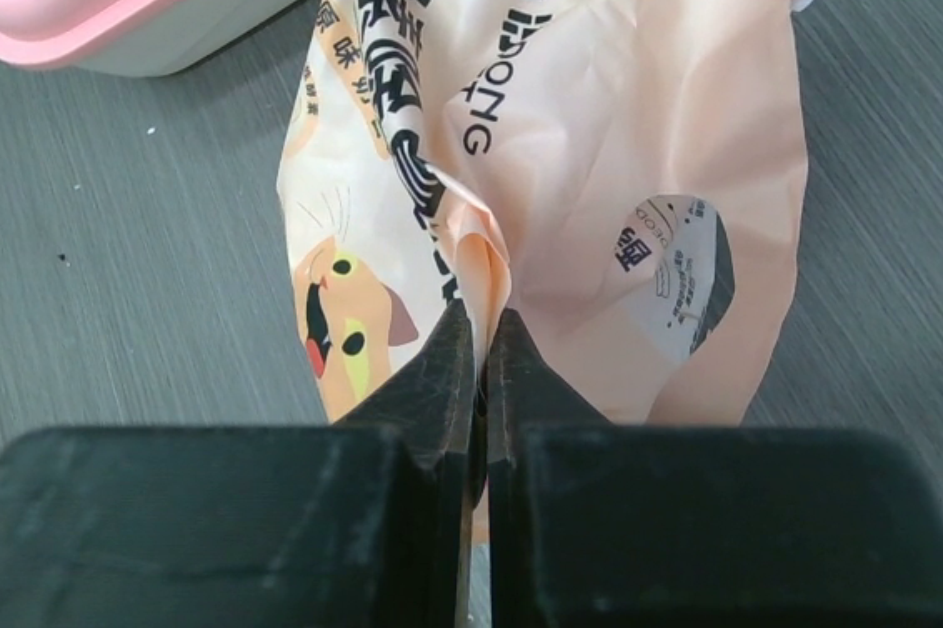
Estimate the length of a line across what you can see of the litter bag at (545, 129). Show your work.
Real size ≈ 13.7 cm
Endpoints: (291, 127), (802, 133)
Size in pixels = √((802 - 291)² + (133 - 127)²) = 511 px
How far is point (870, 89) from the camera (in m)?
0.294
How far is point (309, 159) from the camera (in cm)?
18.5
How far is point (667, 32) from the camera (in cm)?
15.9
